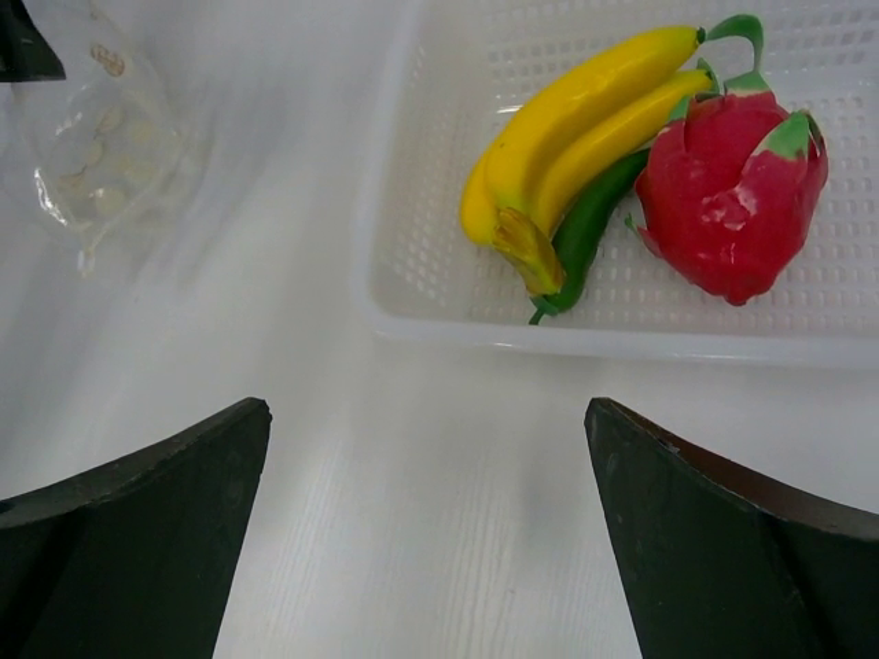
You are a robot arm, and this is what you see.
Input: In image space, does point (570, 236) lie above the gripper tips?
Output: Yes.
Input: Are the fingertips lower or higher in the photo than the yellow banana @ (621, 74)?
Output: The fingertips are lower in the photo.
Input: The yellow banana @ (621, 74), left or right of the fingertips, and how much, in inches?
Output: 4.6 in right, roughly.
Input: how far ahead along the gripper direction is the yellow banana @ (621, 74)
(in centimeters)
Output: About 25.5 cm.
